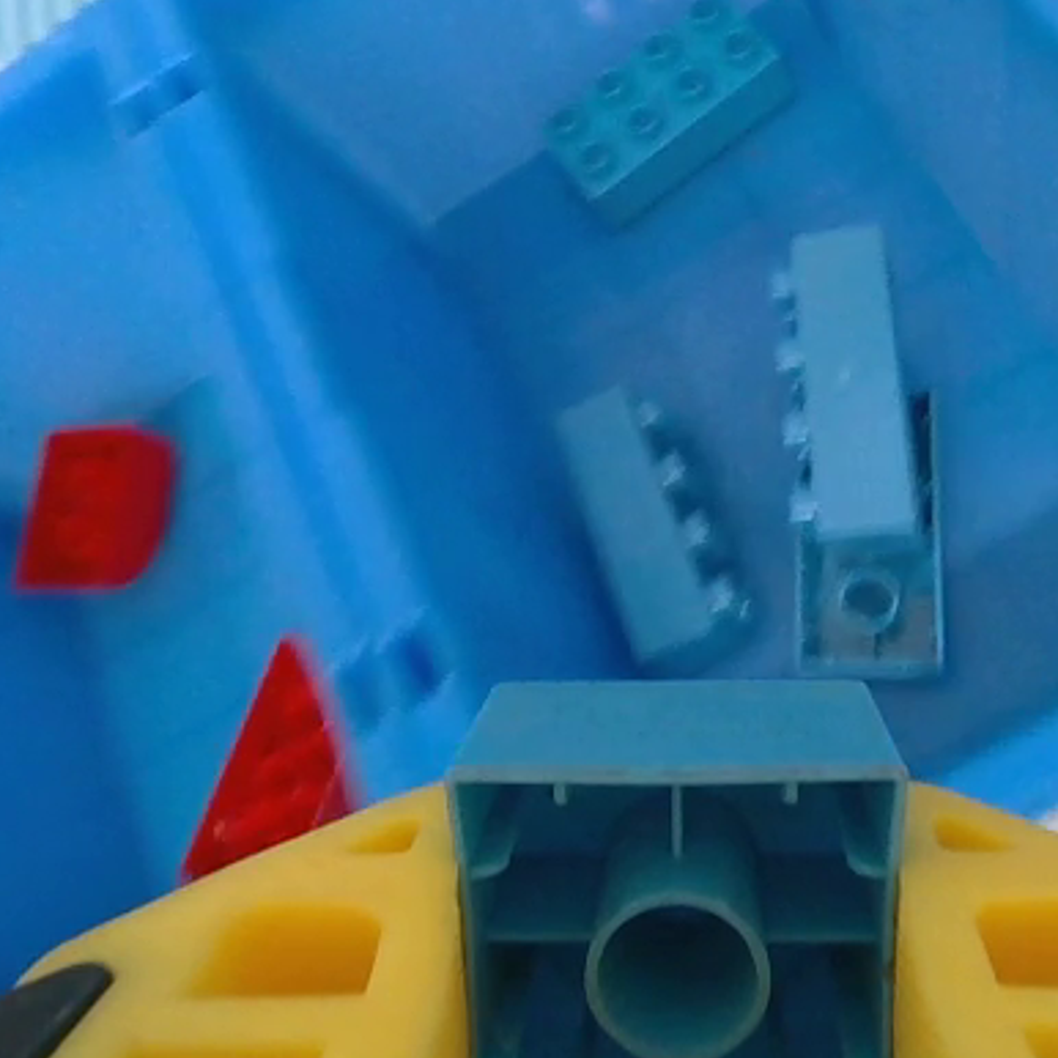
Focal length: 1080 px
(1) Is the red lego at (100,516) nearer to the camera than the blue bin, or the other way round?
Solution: blue bin
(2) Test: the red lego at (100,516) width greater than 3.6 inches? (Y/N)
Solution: N
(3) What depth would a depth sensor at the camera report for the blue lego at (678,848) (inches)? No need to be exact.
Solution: 3
